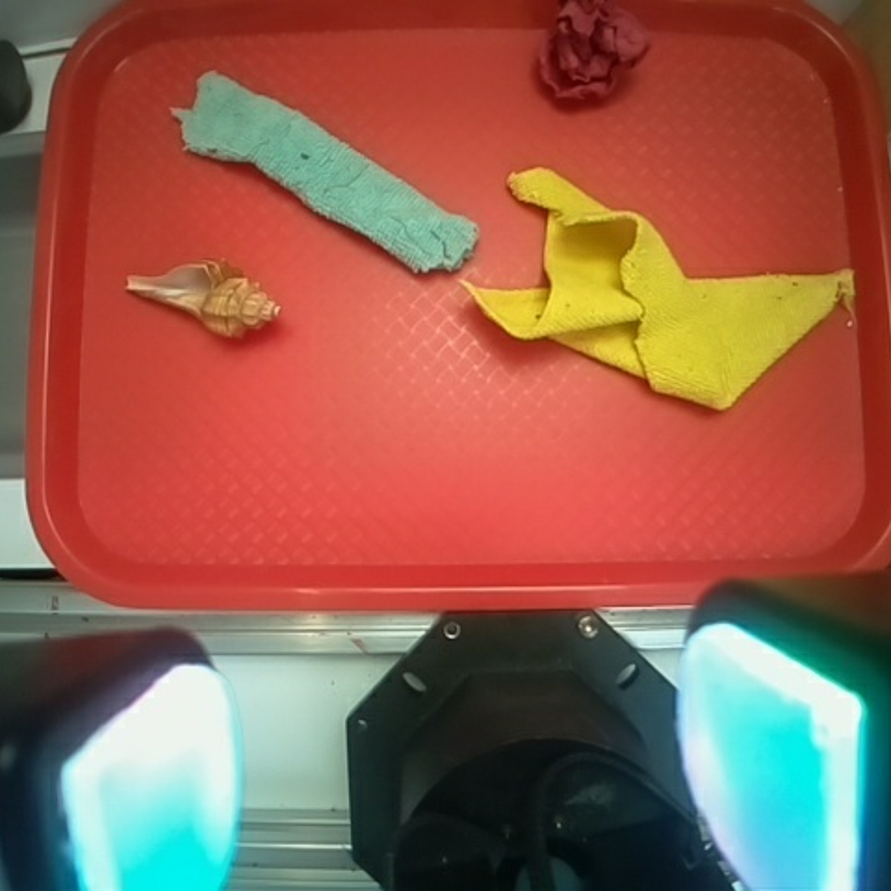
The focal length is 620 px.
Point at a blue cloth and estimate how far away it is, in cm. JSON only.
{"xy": [331, 171], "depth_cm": 27.3}
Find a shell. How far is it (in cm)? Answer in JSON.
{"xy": [208, 296], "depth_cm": 25.5}
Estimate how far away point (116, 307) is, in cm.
27.9
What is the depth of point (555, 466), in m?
0.28
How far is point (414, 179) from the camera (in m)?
0.28
